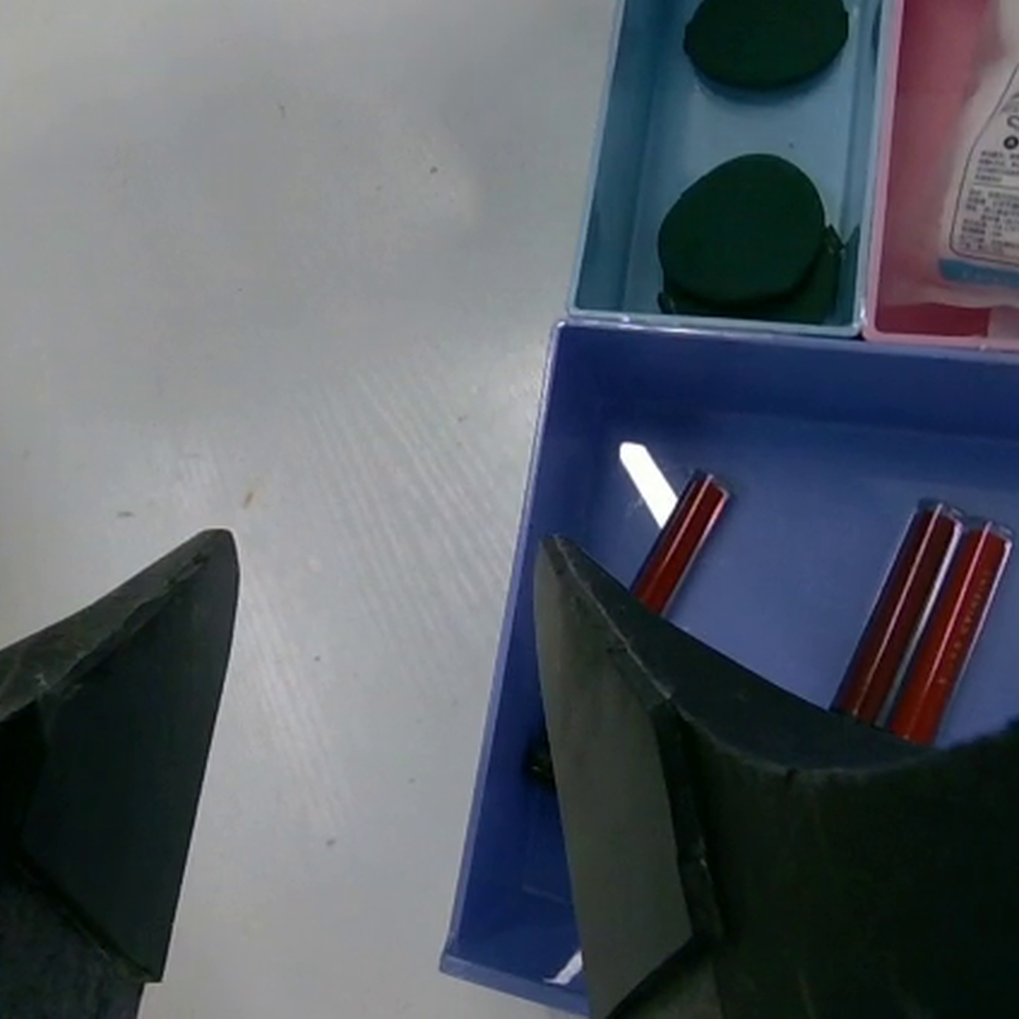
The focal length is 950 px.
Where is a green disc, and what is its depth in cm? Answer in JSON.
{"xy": [772, 27], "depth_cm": 32.1}
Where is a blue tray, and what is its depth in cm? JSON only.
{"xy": [825, 436], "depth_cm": 28.9}
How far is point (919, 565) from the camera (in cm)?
26.4
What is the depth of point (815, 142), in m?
0.315
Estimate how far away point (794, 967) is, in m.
0.057
